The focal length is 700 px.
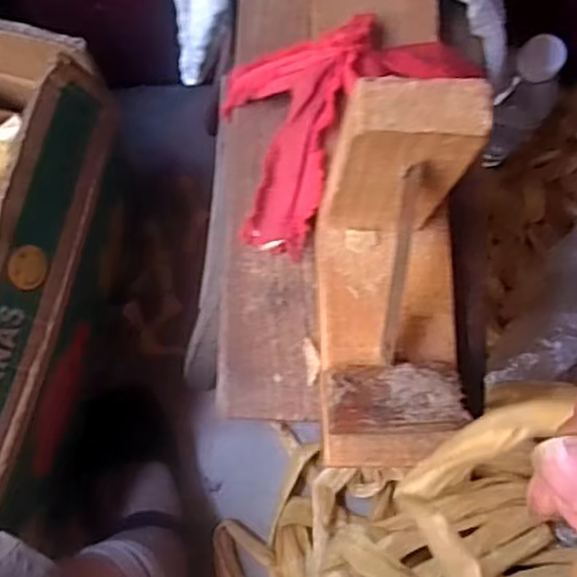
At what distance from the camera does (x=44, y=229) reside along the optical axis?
17.58 inches

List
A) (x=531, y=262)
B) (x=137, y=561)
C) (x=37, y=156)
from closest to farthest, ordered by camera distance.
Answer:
(x=37, y=156) < (x=137, y=561) < (x=531, y=262)

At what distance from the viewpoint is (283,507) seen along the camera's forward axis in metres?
0.63

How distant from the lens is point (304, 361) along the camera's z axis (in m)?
0.33

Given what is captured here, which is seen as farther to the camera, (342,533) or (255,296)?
(342,533)

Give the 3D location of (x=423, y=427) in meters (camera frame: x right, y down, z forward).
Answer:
(0.057, 0.059, 0.294)

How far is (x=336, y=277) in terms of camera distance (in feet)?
1.04

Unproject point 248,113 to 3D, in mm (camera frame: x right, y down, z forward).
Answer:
(-20, -86, 346)

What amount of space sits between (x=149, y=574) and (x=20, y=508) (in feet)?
0.35

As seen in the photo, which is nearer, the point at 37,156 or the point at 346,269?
the point at 346,269

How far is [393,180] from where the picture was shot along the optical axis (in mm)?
259

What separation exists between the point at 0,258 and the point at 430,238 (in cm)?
26.2

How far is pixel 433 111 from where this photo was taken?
22.3 centimetres

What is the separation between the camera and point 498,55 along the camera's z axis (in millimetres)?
365

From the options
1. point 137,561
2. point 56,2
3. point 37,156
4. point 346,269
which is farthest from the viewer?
point 56,2

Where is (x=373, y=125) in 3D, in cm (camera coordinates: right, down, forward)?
(2.7, -5.1, 22.2)

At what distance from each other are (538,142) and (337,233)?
446 mm

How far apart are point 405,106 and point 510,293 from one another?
455 mm

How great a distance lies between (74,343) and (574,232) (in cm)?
44.5

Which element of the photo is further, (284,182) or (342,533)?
(342,533)

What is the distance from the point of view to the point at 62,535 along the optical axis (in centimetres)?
59.5

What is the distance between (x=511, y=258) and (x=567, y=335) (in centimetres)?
11.2

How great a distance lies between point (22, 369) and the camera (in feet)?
1.46
